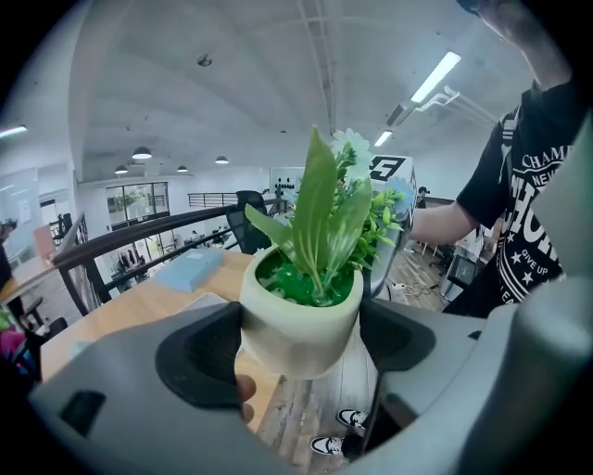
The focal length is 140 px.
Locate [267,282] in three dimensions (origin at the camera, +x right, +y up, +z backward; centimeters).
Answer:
(-1.9, -3.0, -8.3)

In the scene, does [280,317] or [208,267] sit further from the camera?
[208,267]

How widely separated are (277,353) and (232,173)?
6762mm

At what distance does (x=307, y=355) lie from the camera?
0.066 metres

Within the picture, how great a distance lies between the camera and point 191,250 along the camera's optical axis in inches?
29.43

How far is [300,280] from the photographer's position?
84mm

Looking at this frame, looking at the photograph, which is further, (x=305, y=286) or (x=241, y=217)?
(x=241, y=217)

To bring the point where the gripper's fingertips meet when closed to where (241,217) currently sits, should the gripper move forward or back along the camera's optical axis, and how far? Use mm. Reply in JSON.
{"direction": "forward", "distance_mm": 1097}

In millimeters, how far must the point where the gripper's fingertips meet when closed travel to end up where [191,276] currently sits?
654

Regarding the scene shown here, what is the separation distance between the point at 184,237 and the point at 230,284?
7.596 m

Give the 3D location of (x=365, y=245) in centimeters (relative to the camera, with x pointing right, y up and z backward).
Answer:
(4.6, -0.7, -9.1)

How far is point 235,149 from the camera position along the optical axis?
192.13 inches

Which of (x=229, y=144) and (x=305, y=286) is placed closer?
(x=305, y=286)

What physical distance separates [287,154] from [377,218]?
606.3 cm

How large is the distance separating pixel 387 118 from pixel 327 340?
4.720m

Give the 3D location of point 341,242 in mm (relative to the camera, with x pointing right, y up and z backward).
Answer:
(26, -5, -81)

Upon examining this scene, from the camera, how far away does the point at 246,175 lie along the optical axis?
5.592 m

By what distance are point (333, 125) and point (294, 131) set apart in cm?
170.9

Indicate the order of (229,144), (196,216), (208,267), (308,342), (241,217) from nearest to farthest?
(308,342) < (208,267) < (196,216) < (241,217) < (229,144)

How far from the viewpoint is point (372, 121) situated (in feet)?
10.047

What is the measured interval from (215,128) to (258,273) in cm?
597.4

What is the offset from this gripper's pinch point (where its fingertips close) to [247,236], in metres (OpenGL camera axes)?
(-0.485, 0.039, -1.165)

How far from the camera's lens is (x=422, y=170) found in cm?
361.4

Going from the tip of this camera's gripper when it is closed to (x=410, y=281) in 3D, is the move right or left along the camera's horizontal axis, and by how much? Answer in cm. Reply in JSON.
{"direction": "right", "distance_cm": 178.7}

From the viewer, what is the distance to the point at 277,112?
10.986ft

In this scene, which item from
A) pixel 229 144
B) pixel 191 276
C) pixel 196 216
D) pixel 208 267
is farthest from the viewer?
pixel 229 144

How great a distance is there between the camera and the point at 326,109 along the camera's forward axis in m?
2.740
